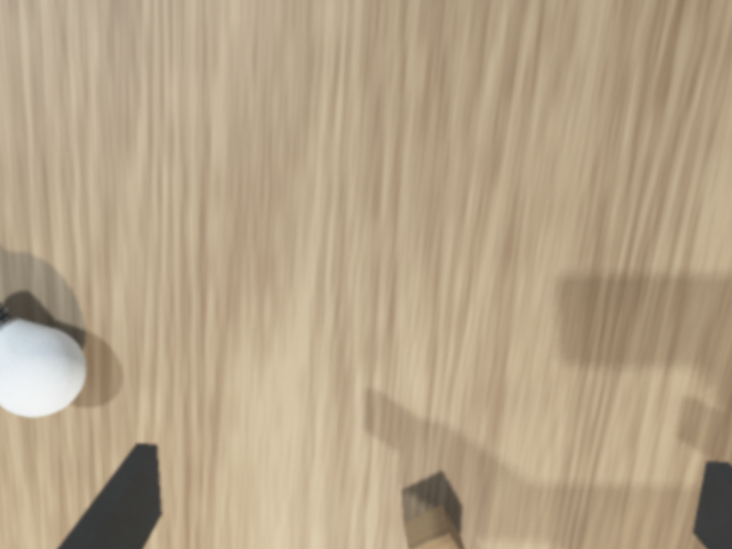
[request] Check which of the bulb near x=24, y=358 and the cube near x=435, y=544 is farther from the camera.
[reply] Farther: the cube
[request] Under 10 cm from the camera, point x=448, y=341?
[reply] no
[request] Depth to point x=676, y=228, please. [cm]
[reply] Depth: 22.2 cm.
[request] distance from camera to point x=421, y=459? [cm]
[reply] I'd estimate 24.0 cm.
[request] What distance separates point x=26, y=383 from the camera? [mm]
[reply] It's about 193 mm away.
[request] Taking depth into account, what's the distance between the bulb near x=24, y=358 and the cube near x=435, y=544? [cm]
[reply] Straight line: 16.2 cm.
